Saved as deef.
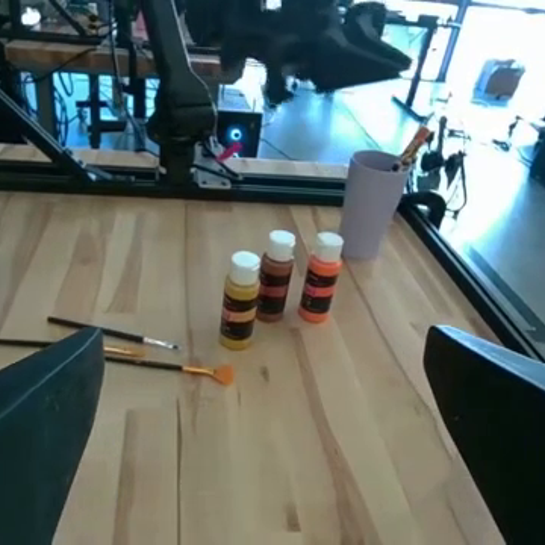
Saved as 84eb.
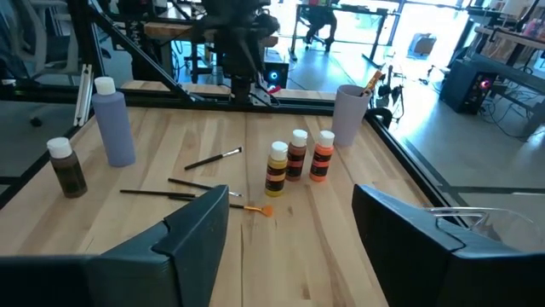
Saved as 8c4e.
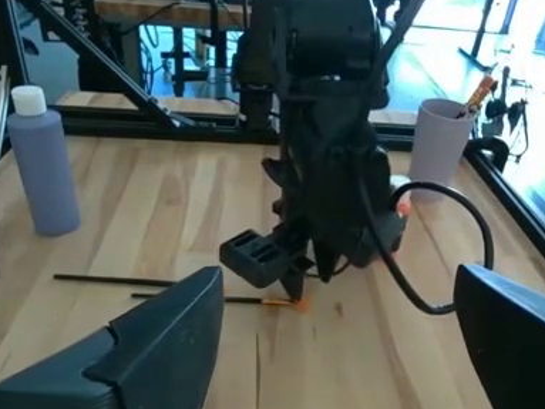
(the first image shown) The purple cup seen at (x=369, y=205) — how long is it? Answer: I'd put the purple cup seen at (x=369, y=205) at 14.6 cm.
